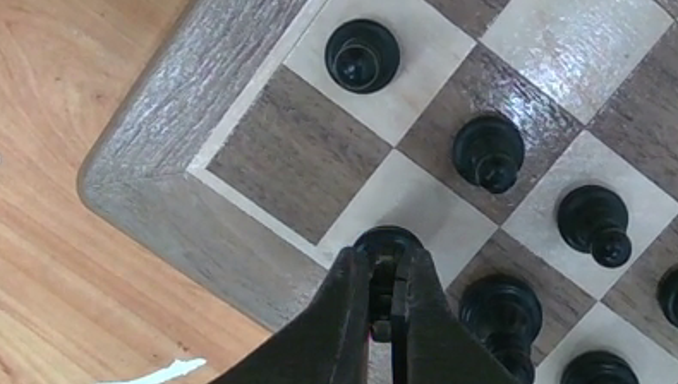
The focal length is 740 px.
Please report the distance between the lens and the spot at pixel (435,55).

It's 15.7 centimeters away.

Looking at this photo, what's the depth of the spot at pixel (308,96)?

Around 16.3 centimeters.

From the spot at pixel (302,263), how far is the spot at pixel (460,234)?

~3.7 centimeters

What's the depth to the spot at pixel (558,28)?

About 15.3 centimeters from the camera.

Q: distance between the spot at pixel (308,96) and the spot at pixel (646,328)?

Roughly 9.7 centimeters in a straight line.

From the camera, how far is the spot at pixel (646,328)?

Its depth is about 17.2 centimeters.

